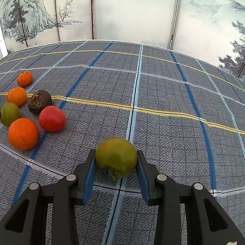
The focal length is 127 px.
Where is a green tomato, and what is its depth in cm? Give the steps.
Pixel: (116, 156)
Edge pixels: (103, 170), (131, 143)
Apparent span = sqrt((131 - 103)**2 + (170 - 143)**2) = 39 px
Actual span ~ 3.3 cm
Distance = focal length * actual span / apparent span = 127 * 3.3 / 39 = 10.7 cm
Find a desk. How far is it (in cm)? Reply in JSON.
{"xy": [168, 109], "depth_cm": 17.4}
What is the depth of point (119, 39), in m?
0.68
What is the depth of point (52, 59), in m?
0.30
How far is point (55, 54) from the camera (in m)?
0.32
